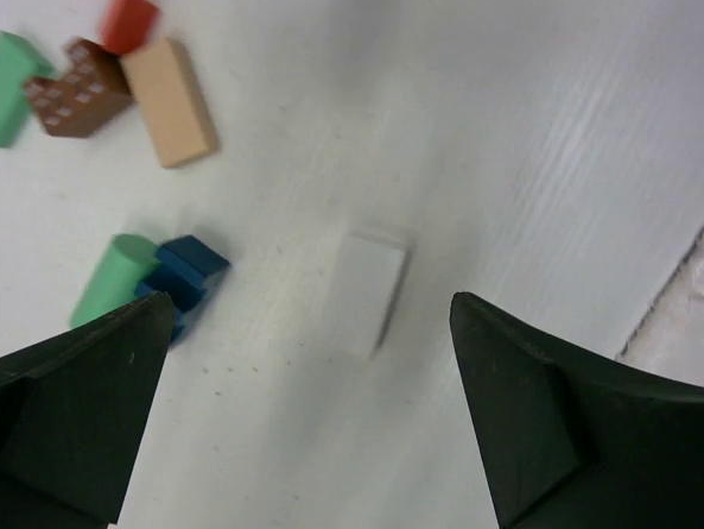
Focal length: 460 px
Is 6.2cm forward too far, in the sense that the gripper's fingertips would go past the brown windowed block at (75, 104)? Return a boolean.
False
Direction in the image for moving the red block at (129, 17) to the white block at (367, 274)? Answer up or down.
Down.
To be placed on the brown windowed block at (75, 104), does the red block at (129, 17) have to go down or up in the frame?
Down.
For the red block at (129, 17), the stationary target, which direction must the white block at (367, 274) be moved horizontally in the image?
Left.
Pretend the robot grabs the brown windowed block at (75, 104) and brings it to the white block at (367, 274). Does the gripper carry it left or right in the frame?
Right.
